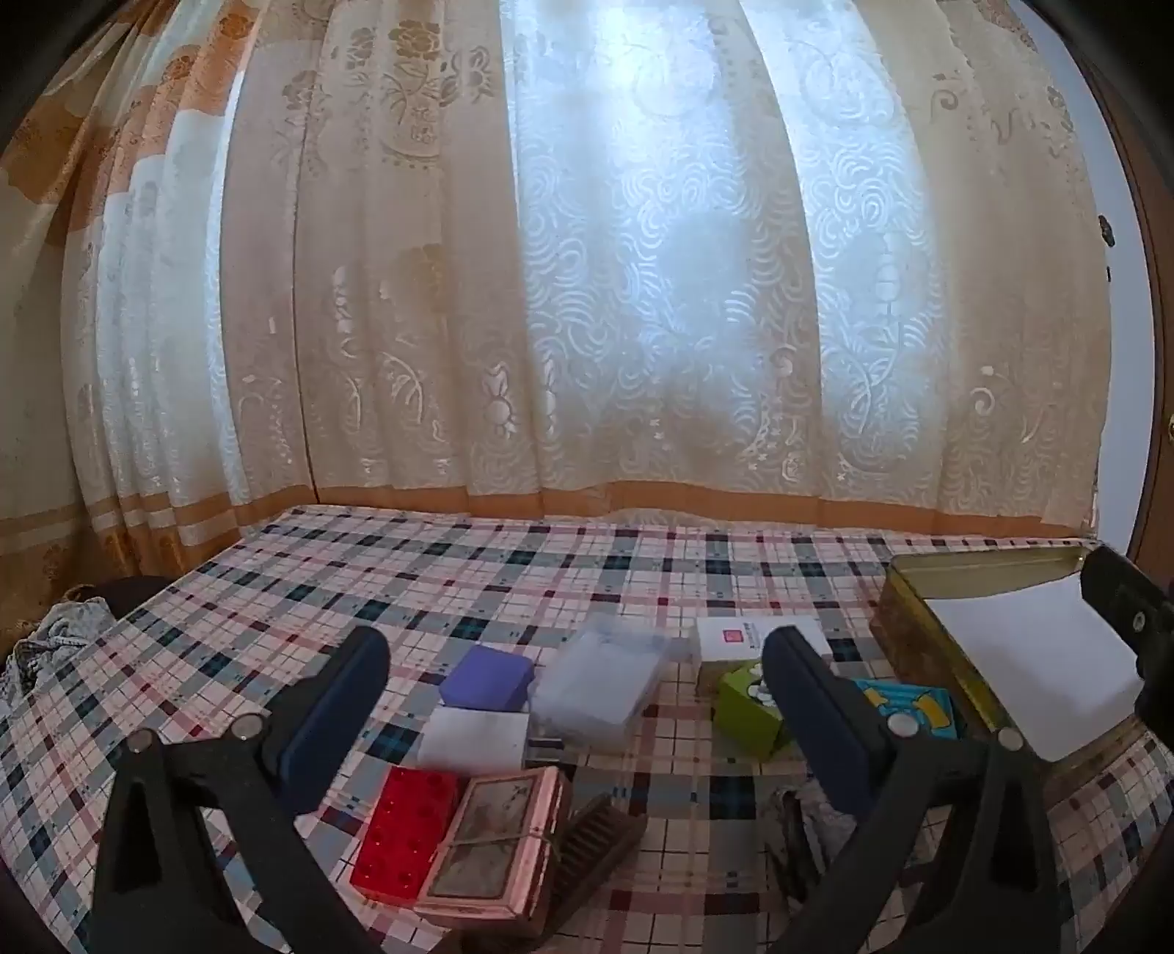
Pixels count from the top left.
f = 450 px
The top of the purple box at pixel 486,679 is one inch above the table.
